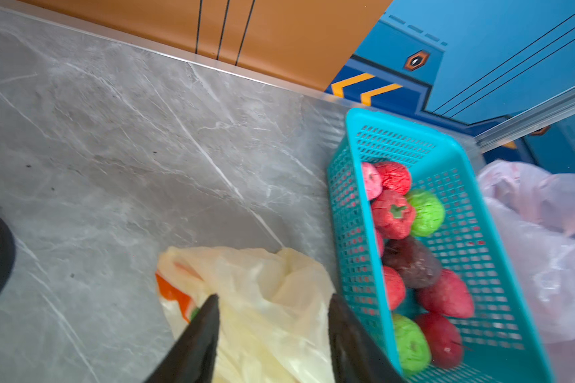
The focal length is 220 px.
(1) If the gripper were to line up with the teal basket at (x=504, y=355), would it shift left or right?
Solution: right
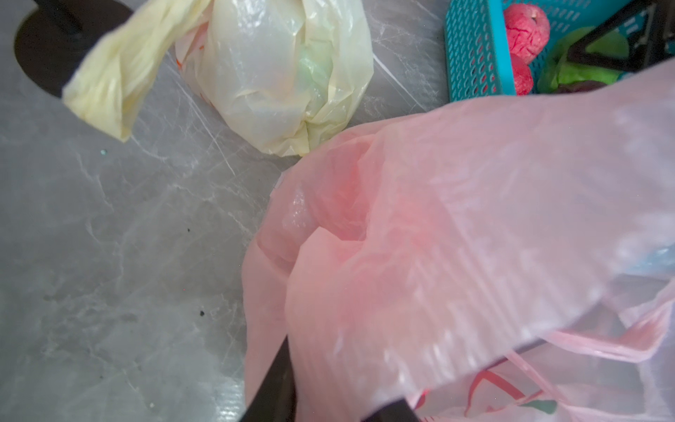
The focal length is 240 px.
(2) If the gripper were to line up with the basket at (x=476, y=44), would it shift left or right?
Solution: right
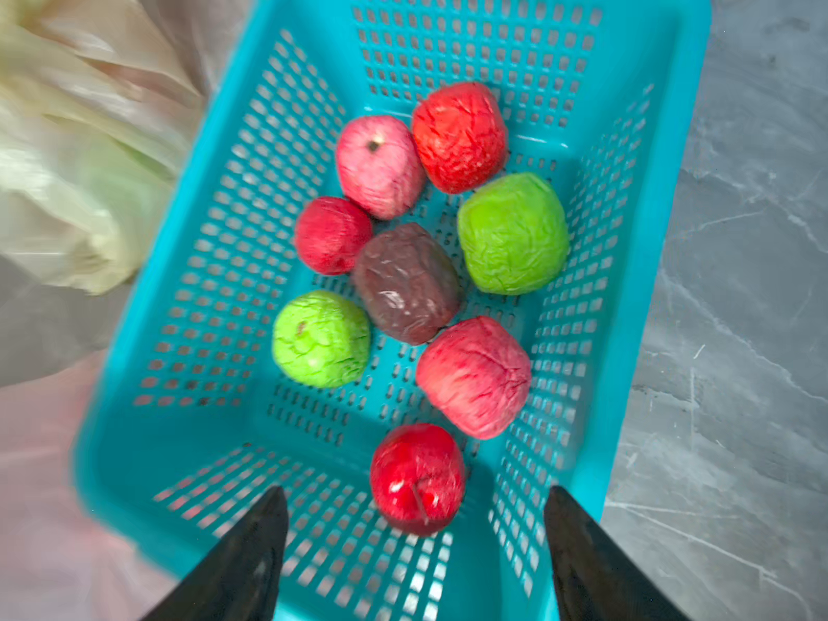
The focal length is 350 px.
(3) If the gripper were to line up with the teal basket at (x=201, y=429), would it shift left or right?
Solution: left
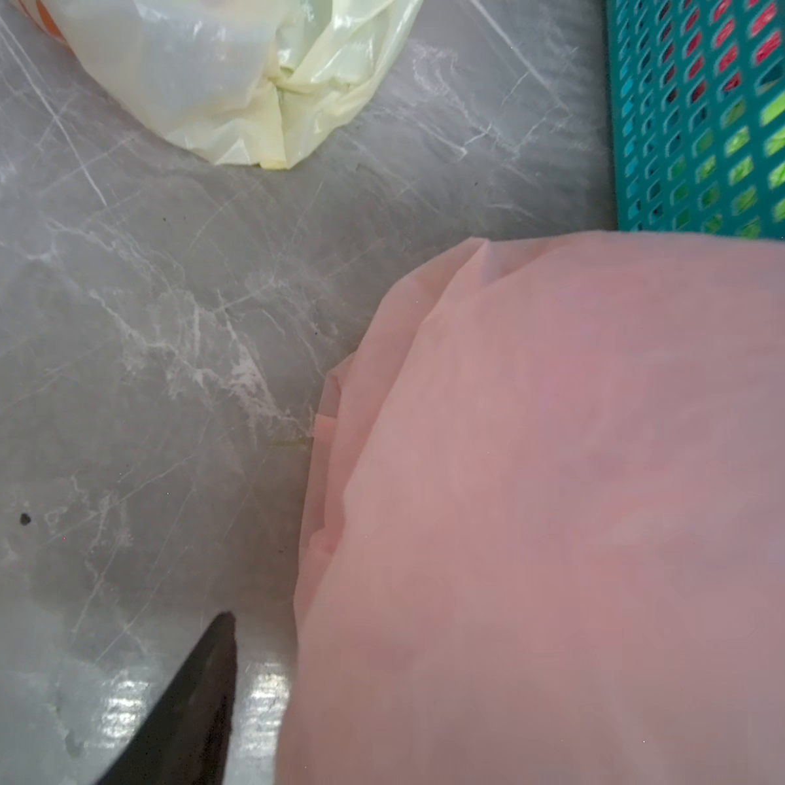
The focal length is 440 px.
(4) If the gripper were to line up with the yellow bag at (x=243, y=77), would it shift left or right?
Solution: left
